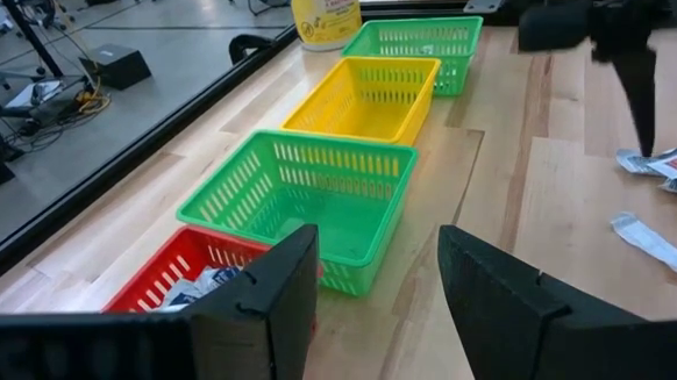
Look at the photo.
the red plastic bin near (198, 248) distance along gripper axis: 5.2 inches
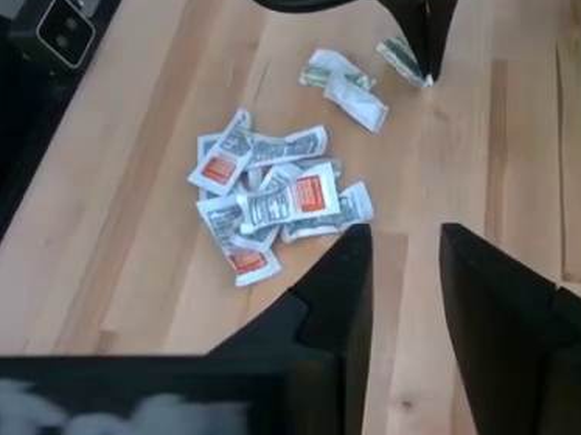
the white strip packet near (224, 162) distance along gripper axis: 8.7 inches
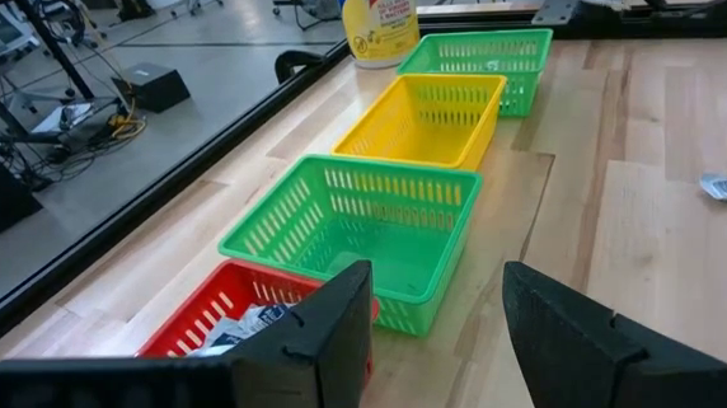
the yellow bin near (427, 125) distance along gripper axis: 13.8 inches
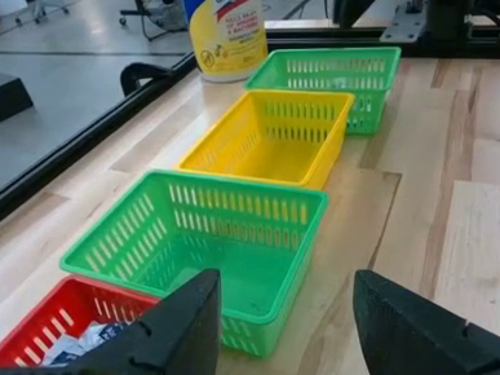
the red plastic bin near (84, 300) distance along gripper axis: 5.1 inches
